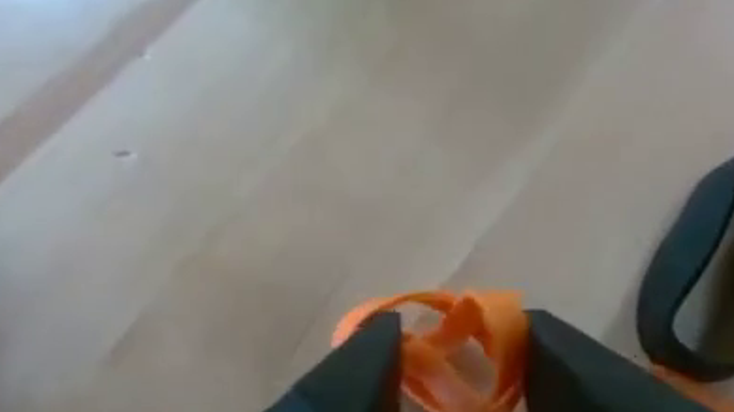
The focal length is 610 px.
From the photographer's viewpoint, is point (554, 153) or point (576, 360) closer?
point (576, 360)

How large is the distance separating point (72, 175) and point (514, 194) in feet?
0.313

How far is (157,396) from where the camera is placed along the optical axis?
0.387 ft

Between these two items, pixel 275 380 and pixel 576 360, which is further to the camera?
pixel 275 380

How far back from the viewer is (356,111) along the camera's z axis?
14.0 cm

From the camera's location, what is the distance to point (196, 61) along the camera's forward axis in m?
0.146

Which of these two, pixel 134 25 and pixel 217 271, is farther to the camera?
pixel 134 25

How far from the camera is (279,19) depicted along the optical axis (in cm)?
15.0

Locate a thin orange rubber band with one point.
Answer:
(456, 358)

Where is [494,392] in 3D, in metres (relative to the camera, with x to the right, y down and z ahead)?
(0.021, 0.031, 0.100)

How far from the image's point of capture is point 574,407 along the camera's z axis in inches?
3.00

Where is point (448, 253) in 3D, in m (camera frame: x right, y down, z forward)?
(0.017, 0.010, 0.127)

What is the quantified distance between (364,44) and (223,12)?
35mm

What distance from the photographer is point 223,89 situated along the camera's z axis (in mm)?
143

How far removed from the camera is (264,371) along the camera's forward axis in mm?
119

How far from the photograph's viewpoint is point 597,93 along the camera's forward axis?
140 mm

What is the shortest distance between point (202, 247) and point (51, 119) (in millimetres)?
47

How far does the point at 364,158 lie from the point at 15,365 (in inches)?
3.16
